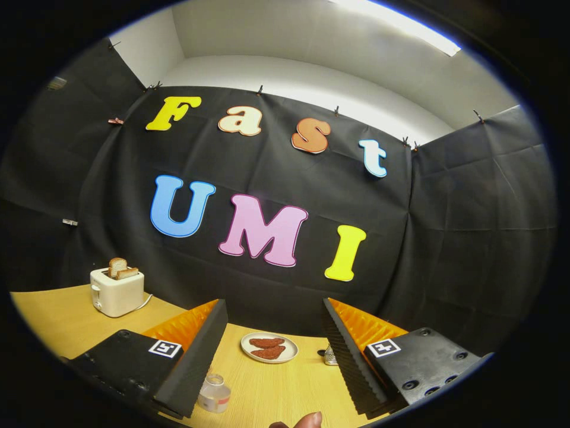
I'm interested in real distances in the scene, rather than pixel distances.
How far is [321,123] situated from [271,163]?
42.0 cm

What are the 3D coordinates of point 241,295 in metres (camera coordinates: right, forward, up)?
(-0.183, 0.754, -0.401)

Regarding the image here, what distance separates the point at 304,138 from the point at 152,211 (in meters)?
0.870

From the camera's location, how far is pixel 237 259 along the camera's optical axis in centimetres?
78.3

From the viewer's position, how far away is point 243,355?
16.28 inches

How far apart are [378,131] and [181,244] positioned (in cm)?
130.7

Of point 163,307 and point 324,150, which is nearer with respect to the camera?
point 163,307

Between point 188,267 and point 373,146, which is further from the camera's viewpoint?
point 373,146

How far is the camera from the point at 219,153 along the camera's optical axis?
2.853ft

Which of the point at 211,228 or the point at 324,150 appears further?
the point at 324,150

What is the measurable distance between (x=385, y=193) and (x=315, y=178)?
0.385 meters

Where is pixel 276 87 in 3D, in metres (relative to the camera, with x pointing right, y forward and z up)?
(-0.050, 1.175, 1.096)

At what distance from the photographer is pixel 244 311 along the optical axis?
0.740 m

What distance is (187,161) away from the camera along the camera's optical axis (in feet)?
2.768

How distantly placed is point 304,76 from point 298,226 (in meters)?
1.512

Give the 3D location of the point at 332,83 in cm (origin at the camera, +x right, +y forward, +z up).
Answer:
(42.9, 131.7, 133.3)

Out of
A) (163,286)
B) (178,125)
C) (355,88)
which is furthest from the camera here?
(355,88)

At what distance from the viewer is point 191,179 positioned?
83.0 cm

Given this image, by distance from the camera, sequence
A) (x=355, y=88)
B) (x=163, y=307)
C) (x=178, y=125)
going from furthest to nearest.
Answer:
(x=355, y=88) > (x=178, y=125) > (x=163, y=307)

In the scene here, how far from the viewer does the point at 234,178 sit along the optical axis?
0.852 m

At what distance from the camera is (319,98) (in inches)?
47.39

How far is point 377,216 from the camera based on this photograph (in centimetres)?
88.7

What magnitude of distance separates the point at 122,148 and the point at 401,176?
1.688 metres
